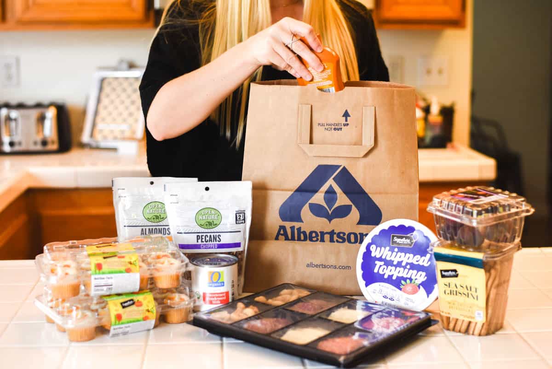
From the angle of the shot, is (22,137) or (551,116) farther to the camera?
(551,116)

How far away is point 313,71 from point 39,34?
2.14 metres

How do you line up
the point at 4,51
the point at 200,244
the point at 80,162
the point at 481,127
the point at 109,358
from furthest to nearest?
the point at 481,127 → the point at 4,51 → the point at 80,162 → the point at 200,244 → the point at 109,358

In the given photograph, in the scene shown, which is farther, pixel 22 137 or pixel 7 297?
pixel 22 137

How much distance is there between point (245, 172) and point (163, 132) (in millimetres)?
265

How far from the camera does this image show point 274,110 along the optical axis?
3.36 ft

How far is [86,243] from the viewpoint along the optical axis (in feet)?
3.30

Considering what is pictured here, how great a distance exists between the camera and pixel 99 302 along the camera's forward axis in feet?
2.87

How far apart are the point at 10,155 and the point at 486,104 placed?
3.80 m

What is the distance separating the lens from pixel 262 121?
103cm

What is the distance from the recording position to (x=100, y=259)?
0.88m

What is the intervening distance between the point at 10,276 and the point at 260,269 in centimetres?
48

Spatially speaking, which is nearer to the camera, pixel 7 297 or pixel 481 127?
pixel 7 297

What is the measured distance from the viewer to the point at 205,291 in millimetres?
937

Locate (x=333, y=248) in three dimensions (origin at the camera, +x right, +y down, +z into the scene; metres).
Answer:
(0.10, 0.11, 1.03)

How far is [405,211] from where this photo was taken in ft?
3.34

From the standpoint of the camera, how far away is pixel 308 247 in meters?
1.04

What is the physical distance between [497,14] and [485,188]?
14.7ft

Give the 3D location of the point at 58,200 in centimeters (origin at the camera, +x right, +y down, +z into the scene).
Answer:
(-81, 6, 228)

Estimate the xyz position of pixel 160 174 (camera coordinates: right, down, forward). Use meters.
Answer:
(-0.26, -0.02, 1.41)

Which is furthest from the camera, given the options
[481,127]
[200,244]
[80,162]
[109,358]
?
[481,127]

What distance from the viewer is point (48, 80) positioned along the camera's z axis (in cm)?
280

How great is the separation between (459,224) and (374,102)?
256mm
